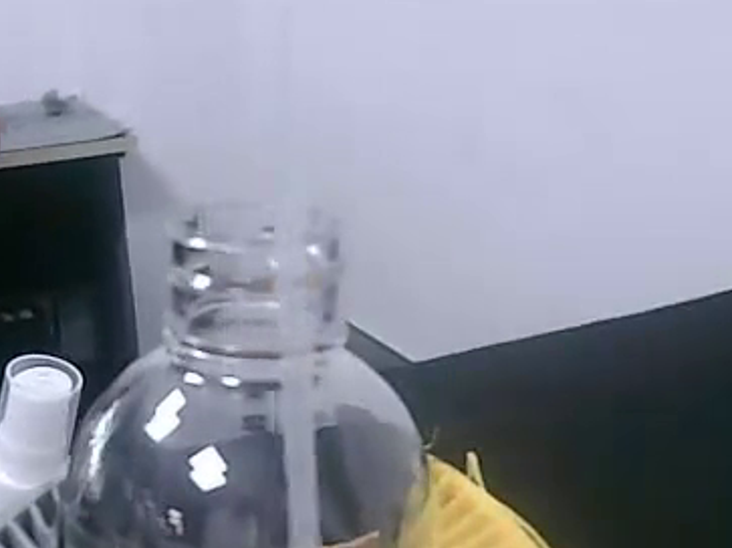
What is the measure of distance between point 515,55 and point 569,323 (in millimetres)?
332

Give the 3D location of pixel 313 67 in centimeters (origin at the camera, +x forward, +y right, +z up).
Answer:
(155.3, -8.9, 34.6)

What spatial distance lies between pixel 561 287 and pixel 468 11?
1.213 feet

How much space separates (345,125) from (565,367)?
0.965 m

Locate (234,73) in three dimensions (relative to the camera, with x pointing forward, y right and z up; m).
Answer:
(1.729, -0.247, 0.379)

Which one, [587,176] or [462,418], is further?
[587,176]

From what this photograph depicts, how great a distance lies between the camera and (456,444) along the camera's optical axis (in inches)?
19.69

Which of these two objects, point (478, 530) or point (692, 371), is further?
point (692, 371)

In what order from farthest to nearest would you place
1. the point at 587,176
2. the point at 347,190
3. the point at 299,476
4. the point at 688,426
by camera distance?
the point at 347,190, the point at 587,176, the point at 688,426, the point at 299,476

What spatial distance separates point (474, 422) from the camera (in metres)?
0.525

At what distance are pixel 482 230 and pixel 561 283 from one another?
14.9cm

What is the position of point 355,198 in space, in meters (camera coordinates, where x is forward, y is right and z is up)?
(1.519, -0.017, 0.124)

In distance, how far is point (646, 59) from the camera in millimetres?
1009

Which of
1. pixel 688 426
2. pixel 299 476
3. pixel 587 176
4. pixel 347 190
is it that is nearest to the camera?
pixel 299 476

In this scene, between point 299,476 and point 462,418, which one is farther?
point 462,418

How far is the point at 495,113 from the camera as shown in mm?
1207

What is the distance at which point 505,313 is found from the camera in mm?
1262

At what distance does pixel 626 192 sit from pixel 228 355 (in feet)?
3.307

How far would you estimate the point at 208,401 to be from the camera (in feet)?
0.320

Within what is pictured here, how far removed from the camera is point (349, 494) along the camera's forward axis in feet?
0.318

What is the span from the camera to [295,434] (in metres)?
0.096

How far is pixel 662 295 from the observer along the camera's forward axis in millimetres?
1039
